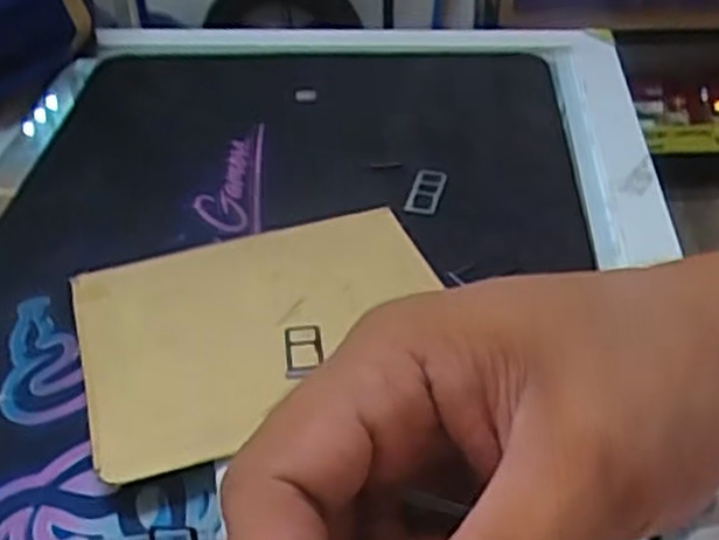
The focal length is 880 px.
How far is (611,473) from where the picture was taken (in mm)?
162

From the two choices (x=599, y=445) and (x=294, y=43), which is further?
(x=294, y=43)

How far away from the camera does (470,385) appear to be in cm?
18.0

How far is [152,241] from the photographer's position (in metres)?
0.450

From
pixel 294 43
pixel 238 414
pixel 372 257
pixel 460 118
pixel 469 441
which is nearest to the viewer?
pixel 469 441

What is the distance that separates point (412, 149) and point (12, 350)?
24.2 cm

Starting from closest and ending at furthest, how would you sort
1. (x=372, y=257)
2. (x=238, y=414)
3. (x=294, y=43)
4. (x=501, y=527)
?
(x=501, y=527), (x=238, y=414), (x=372, y=257), (x=294, y=43)

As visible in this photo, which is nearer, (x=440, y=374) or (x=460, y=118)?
(x=440, y=374)

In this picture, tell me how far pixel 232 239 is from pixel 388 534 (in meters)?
0.276

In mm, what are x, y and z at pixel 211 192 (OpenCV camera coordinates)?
(-82, -43, 486)

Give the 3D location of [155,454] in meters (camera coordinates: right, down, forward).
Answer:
(-0.074, 0.067, 0.317)

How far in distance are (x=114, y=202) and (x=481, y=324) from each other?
0.332 m

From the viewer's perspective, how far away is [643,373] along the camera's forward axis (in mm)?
178

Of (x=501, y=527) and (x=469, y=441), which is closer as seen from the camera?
(x=501, y=527)

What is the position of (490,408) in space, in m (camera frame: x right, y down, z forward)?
(0.027, 0.028, 0.181)

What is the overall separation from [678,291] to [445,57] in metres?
0.470

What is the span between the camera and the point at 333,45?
663mm

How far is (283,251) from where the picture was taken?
0.430 metres

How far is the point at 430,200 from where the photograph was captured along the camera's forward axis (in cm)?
46.9

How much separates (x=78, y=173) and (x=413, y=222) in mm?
191

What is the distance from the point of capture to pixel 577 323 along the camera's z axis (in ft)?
0.597

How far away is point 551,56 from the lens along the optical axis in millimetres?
635

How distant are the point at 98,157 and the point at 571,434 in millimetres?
396
